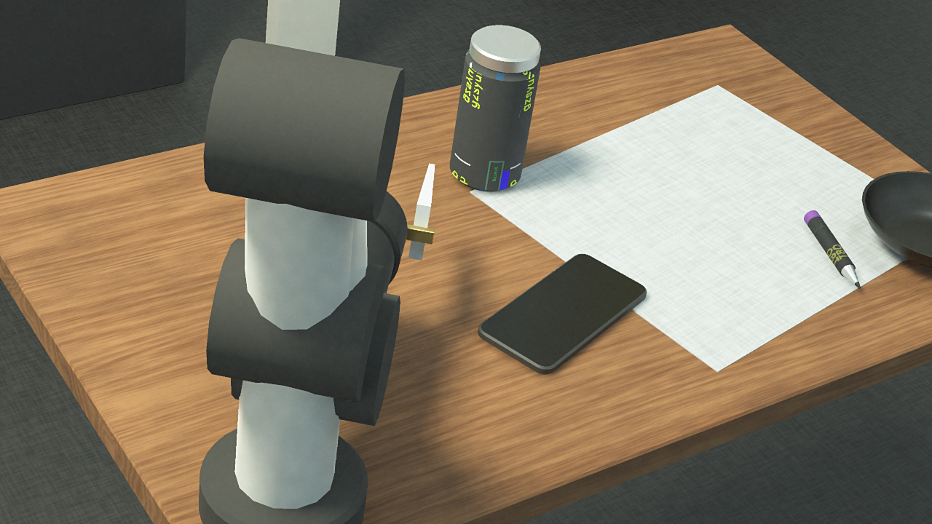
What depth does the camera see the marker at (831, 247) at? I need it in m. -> 1.47
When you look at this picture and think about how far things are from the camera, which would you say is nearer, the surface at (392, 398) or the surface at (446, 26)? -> surface at (392, 398)
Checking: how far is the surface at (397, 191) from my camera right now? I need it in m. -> 1.47
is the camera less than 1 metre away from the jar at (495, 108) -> no
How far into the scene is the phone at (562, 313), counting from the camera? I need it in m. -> 1.35
